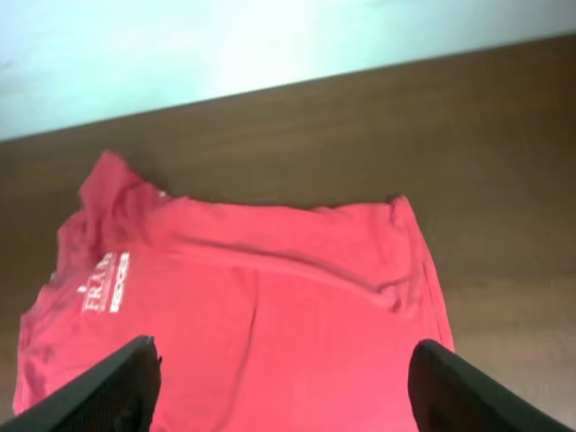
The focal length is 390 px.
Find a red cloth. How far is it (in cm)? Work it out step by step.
Location: (282, 295)
Edges: (51, 281), (450, 336)
Apparent span = sqrt((450 - 51)^2 + (336 - 281)^2) = 403 px
Actual span ≈ 63.7 cm
Distance from the camera = focal length * actual span / apparent span = 390 * 63.7 / 403 = 61.6 cm
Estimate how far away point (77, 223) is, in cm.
69.3
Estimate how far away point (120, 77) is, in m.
0.71
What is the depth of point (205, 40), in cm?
64.8
